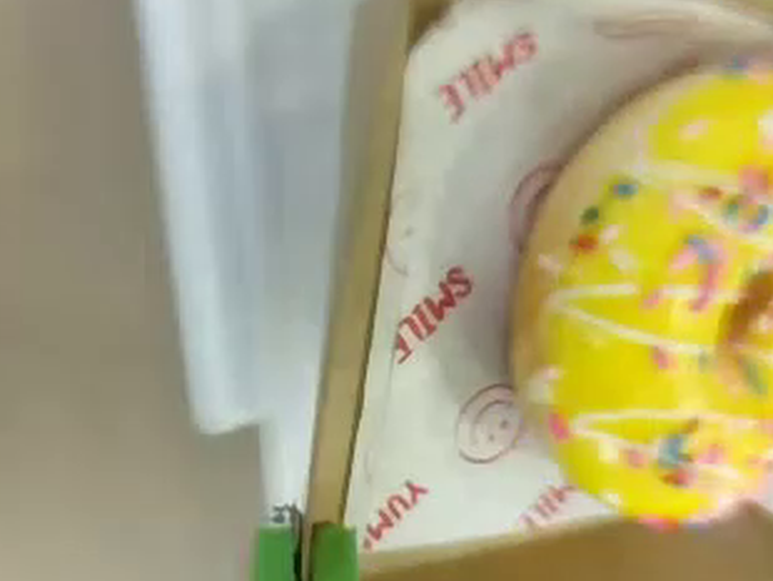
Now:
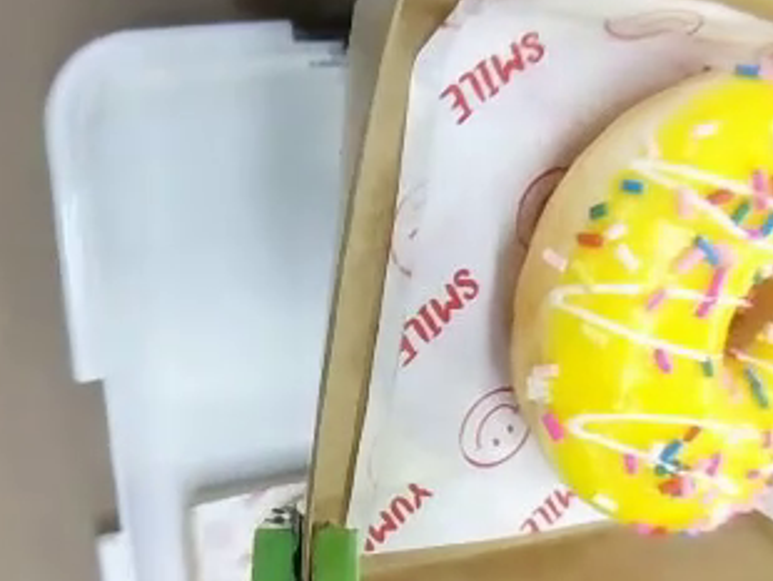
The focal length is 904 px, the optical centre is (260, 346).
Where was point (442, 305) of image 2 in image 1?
moved
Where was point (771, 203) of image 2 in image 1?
moved
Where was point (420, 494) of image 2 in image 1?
moved
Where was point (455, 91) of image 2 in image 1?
moved
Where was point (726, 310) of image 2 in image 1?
moved
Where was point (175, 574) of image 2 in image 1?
out of view
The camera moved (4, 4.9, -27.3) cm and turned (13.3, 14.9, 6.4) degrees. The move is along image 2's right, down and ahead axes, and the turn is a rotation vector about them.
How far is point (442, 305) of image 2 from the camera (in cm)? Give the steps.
Match in image 1: it moved, so can't triangulate
Depth by eye ~ 17.0 cm
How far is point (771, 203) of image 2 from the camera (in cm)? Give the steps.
Match in image 1: it moved, so can't triangulate
Depth by eye ~ 13.9 cm
